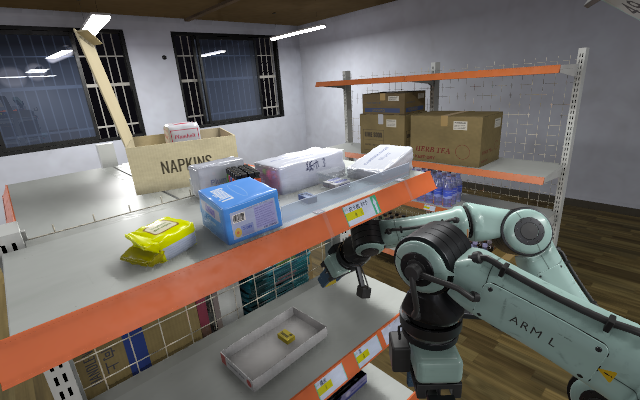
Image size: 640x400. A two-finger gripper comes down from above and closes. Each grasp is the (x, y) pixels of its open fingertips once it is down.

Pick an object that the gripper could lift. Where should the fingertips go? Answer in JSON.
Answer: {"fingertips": [[277, 358], [291, 373]]}

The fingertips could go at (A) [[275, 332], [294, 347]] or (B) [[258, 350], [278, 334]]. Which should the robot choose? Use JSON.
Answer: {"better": "A", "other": "slips"}

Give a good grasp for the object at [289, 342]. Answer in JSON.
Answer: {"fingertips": [[275, 344], [299, 336]]}

